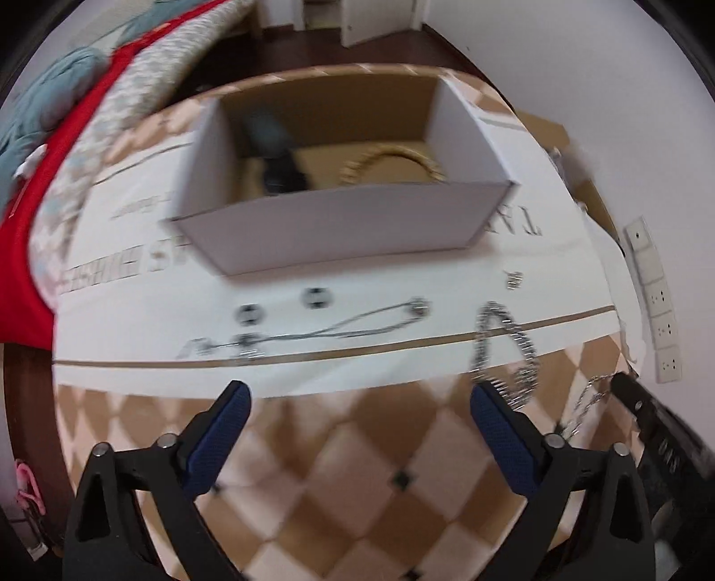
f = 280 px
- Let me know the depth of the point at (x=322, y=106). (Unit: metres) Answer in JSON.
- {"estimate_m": 0.171}
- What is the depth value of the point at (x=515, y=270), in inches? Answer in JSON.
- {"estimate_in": 7.2}
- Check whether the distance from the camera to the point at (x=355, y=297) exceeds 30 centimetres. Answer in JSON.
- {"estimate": false}
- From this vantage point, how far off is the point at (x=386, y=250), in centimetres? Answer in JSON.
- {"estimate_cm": 17.4}
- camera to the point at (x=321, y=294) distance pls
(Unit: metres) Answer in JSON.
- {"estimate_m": 0.171}
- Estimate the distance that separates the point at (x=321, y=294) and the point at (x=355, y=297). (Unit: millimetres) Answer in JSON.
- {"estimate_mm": 22}
